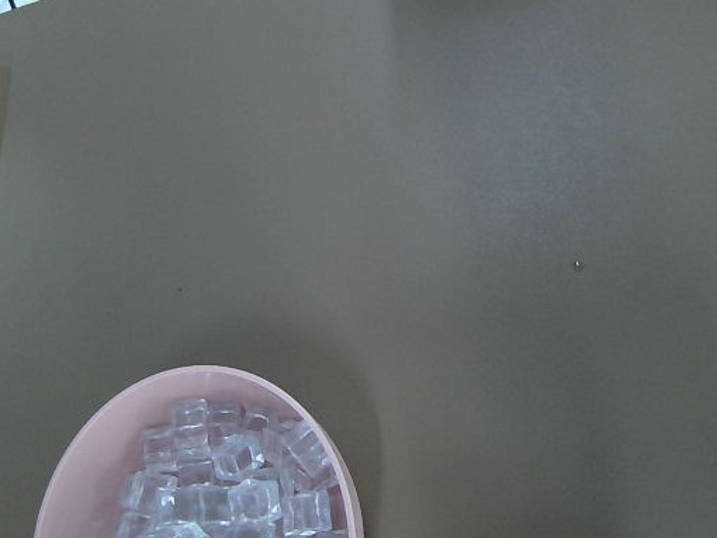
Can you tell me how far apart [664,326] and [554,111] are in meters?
0.171

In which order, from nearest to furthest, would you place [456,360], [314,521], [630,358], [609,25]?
[314,521], [630,358], [456,360], [609,25]

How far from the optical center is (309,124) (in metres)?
0.531

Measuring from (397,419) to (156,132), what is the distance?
13.21 inches

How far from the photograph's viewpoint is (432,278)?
45.8cm

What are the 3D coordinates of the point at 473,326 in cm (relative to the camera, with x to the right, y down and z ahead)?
(7.7, 3.9, 43.8)

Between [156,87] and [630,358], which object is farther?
[156,87]

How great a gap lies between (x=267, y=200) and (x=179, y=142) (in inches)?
4.35

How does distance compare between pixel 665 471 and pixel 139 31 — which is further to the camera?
pixel 139 31

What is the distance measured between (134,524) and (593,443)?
28.7 cm

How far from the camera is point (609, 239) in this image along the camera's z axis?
426 millimetres

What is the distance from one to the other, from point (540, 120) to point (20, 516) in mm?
496

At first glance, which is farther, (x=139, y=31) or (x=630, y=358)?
(x=139, y=31)

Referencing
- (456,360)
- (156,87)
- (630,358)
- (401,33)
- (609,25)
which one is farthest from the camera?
(156,87)

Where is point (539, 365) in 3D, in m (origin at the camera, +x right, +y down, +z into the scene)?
(0.116, 0.063, 0.416)

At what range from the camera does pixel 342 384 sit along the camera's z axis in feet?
1.493

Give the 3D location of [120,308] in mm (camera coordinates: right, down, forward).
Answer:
(-195, 32, 536)

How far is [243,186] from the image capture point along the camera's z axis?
1.751 ft

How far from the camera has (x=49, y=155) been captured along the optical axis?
61.5 centimetres

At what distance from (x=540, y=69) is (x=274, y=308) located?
0.266 meters

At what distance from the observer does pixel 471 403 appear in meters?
0.423

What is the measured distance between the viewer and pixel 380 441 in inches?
17.09

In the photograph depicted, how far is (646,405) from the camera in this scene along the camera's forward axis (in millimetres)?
389
